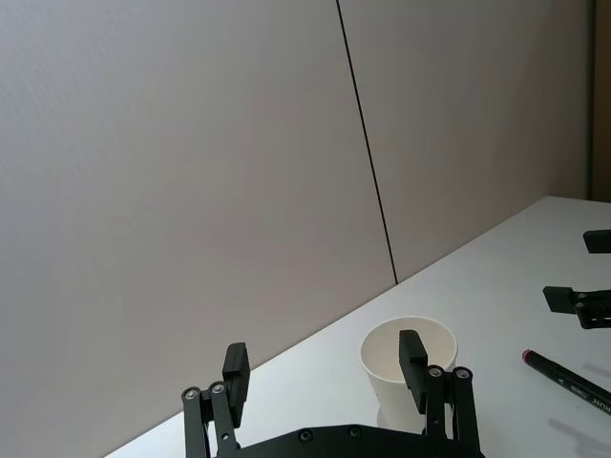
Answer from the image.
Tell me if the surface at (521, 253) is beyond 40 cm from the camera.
yes
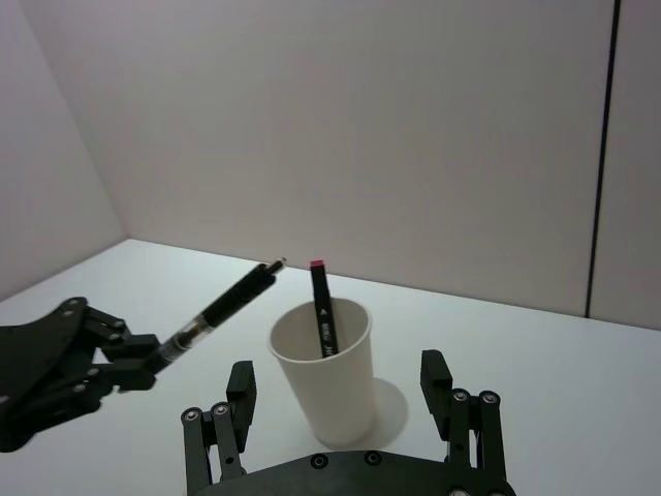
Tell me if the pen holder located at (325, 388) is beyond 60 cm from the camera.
no
